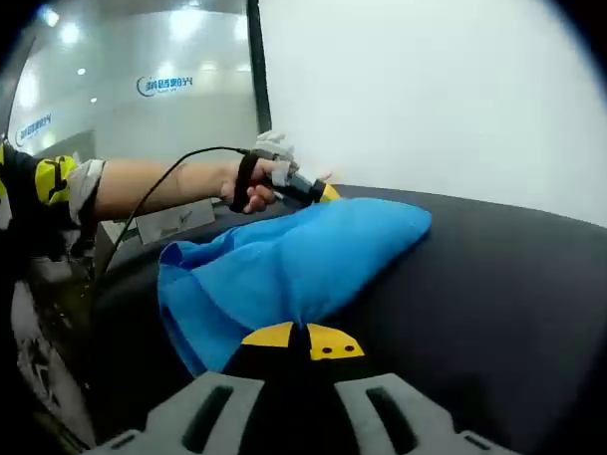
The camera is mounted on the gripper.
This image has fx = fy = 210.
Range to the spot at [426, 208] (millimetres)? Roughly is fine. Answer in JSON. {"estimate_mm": 358}
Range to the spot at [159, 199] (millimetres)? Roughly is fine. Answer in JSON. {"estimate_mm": 268}
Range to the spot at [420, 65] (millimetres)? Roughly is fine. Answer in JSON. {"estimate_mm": 353}
